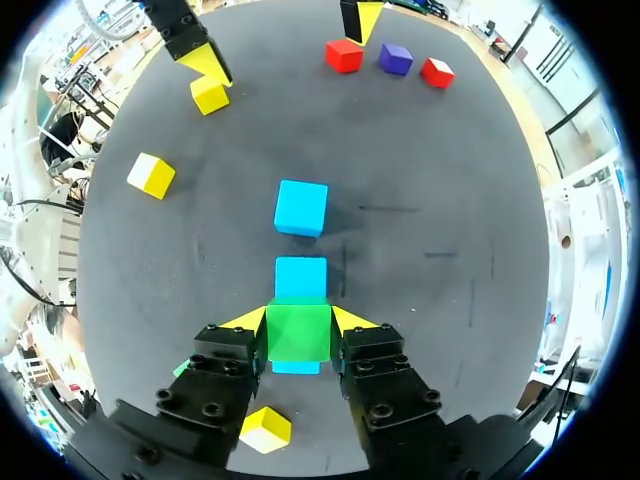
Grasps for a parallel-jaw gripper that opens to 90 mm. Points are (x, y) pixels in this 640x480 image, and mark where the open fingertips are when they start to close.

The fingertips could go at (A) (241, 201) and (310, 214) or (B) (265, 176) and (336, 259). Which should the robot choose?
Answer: B

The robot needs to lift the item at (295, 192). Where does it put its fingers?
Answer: [[266, 209], [338, 219]]

